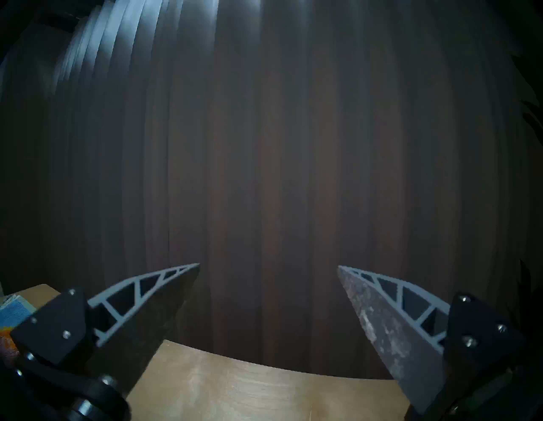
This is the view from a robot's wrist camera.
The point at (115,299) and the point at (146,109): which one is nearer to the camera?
The point at (115,299).
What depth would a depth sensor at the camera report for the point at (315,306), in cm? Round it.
Approx. 81 cm.
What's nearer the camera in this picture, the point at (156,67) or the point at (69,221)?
The point at (156,67).
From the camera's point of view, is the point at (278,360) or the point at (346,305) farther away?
The point at (278,360).
